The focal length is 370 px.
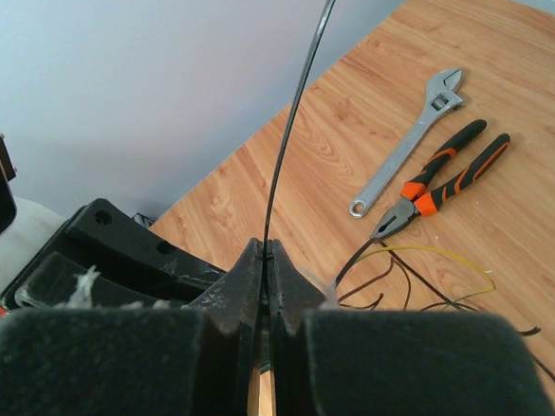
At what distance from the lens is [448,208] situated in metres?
0.45

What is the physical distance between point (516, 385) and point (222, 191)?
640 mm

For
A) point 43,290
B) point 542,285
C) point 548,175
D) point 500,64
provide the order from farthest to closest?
point 500,64
point 548,175
point 542,285
point 43,290

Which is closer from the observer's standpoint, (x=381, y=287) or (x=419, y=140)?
(x=381, y=287)

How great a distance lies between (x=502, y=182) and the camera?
428 millimetres

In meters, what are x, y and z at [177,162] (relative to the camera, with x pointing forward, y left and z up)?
(0.703, 0.192, 0.088)

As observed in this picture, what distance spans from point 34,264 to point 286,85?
60.2 centimetres

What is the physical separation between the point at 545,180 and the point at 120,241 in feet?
1.44

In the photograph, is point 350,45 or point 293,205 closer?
point 293,205

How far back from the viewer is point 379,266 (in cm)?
46.1

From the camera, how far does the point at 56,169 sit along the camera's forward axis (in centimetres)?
60.9

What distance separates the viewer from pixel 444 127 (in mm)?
493

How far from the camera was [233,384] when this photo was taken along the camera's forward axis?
5.5 cm

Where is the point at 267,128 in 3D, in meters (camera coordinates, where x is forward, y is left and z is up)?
(0.671, 0.019, 0.146)

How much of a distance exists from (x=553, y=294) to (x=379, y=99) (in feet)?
1.12

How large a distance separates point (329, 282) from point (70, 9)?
1.623ft

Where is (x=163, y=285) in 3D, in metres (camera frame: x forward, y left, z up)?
(0.172, 0.053, -0.036)

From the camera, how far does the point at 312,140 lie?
602 millimetres

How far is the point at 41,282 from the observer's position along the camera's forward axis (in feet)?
0.47

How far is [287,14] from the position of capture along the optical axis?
0.60 meters

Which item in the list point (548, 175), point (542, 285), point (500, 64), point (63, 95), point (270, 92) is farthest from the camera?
point (270, 92)

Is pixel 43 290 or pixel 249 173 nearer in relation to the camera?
pixel 43 290

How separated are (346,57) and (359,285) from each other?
404 mm
